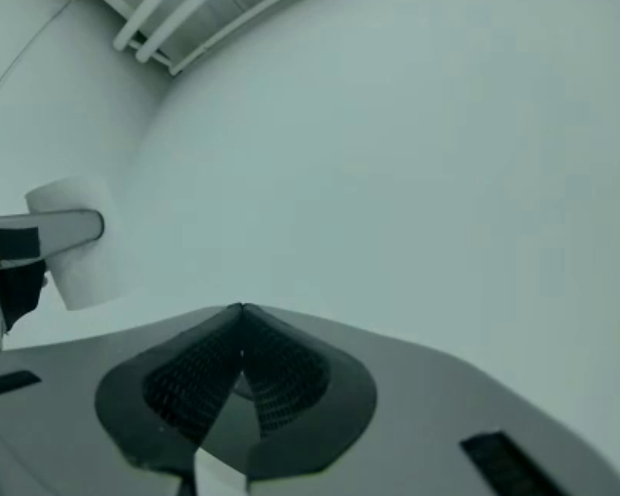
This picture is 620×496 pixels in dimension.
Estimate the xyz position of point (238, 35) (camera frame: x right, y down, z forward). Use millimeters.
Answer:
(-339, -1175, 908)

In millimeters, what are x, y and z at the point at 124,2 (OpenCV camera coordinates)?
(-1059, -1493, 602)

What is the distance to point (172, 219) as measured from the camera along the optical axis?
608 millimetres

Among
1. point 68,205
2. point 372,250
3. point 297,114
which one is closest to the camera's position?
point 68,205

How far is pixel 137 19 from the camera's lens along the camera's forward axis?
0.67 metres

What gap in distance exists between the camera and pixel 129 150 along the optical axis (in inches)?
39.51

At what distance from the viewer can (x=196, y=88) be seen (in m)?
0.89

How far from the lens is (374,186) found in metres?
0.38

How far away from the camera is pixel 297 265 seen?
0.40 metres

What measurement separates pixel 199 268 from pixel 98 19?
1859mm

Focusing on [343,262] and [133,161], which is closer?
[343,262]

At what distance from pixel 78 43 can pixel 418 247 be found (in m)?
1.90

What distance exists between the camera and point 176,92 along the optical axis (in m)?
1.04

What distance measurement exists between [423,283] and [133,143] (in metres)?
1.53

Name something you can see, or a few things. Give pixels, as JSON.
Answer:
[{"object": "roll", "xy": [81, 276]}]

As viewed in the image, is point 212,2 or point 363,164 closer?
point 363,164

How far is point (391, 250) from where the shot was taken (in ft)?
1.11

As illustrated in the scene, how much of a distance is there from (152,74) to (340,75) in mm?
1512
